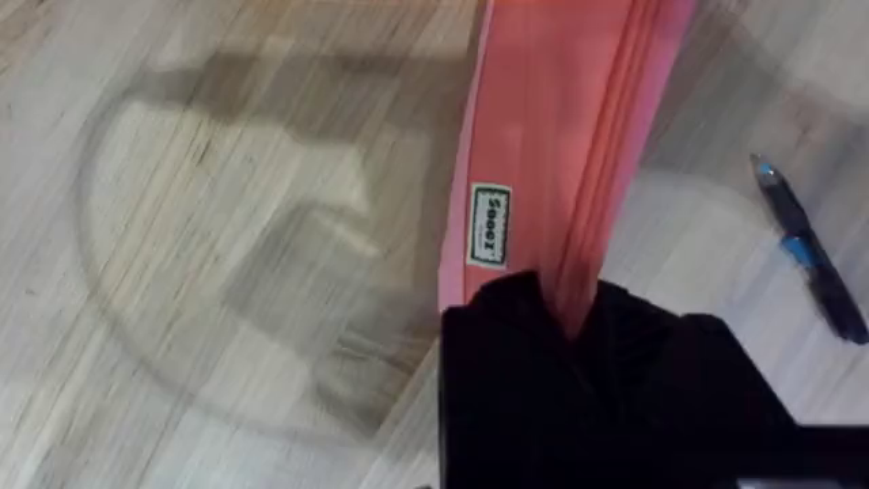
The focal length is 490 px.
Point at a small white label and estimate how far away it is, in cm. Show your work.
Pixel: (490, 226)
Edges: (487, 266), (491, 183)
Size in the image = √((491 - 487)² + (266 - 183)²) = 83 px
Real size ≈ 3.4 cm
Depth = focal length · real size / size in the image = 490 · 3.4 / 83 = 20.1 cm
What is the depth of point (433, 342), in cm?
26.7
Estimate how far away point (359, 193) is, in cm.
24.6
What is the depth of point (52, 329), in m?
0.232
